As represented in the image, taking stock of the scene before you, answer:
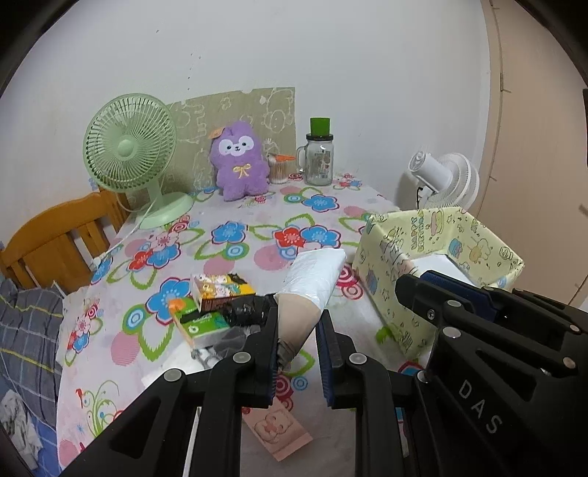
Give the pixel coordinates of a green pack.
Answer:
(200,324)

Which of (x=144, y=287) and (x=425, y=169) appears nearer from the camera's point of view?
(x=144, y=287)

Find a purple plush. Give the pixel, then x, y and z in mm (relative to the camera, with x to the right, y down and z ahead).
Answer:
(239, 164), at (-140, -228, 517)

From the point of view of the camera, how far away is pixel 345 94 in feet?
1.898

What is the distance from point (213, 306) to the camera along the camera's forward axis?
24.6cm

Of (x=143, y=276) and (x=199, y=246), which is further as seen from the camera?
(x=199, y=246)

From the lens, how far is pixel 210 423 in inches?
1.78

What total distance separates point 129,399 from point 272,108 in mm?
730

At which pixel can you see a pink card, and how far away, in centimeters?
(280, 429), 16.1 centimeters

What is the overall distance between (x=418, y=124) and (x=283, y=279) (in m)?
0.849

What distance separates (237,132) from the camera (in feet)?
1.753

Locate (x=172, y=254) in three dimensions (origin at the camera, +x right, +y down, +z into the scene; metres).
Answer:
(-0.236, -0.003, 0.385)

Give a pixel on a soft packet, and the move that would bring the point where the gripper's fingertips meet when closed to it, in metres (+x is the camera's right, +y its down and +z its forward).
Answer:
(312,282), offset (0.009, -0.021, -0.007)

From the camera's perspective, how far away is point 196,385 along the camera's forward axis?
0.218 feet

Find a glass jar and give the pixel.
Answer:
(318, 158)

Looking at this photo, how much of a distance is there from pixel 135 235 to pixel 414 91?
103.8 cm

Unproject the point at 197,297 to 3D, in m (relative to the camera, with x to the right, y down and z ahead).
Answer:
(-0.116, 0.048, 0.244)

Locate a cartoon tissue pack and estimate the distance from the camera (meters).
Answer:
(221, 288), 0.260 meters

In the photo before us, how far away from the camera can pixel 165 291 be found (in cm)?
31.2

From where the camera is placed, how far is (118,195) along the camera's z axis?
0.509 metres

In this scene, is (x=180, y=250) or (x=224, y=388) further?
(x=180, y=250)

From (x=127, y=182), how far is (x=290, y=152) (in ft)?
1.583

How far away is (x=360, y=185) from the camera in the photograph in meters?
0.610
